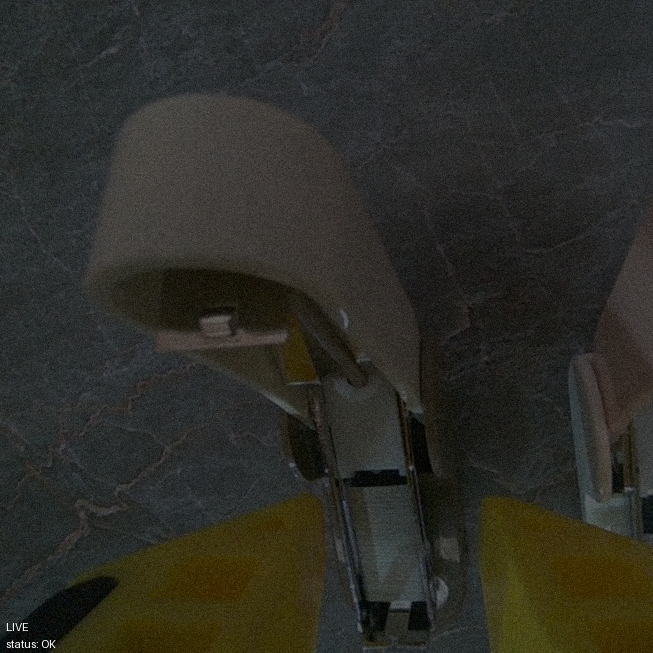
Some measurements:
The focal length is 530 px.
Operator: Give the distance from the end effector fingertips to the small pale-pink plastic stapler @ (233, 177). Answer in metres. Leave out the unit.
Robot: 0.070
